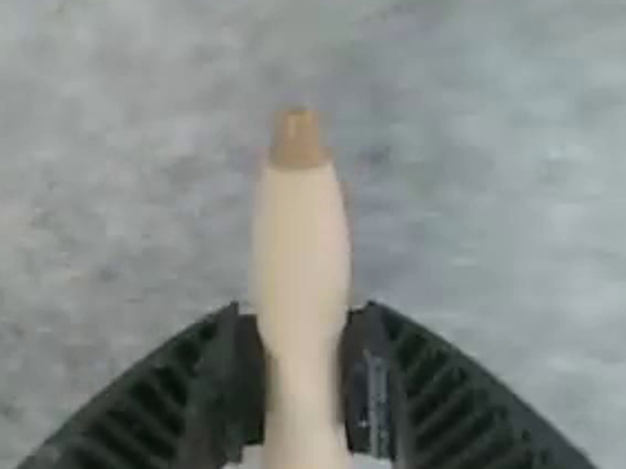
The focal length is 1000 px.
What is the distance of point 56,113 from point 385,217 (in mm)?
58

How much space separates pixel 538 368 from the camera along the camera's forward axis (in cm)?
18.3

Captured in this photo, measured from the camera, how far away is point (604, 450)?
188 millimetres

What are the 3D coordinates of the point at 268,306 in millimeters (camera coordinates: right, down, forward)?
(-6, 10, 134)

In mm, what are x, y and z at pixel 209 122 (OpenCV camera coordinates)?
(-17, -19, 169)

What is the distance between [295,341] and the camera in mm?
134

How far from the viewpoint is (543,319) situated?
18.1 cm

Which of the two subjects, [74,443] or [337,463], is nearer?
[74,443]

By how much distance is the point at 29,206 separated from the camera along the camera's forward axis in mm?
169

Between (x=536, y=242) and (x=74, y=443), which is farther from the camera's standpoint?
(x=536, y=242)

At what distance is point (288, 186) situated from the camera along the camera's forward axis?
0.423 ft

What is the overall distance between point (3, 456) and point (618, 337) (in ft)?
0.36

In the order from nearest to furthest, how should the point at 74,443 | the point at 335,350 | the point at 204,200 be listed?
the point at 74,443 < the point at 335,350 < the point at 204,200

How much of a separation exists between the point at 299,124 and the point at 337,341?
0.098 ft

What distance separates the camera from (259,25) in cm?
16.6

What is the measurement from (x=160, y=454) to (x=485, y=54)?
93 millimetres

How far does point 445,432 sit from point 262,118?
0.07 meters

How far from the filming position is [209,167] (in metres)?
0.17

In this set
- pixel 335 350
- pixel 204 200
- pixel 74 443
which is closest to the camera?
pixel 74 443

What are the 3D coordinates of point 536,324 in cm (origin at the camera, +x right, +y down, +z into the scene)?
(4.1, 1.6, 18.1)

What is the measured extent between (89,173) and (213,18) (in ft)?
0.11

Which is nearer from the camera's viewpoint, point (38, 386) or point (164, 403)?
point (164, 403)

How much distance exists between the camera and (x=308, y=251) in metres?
0.13
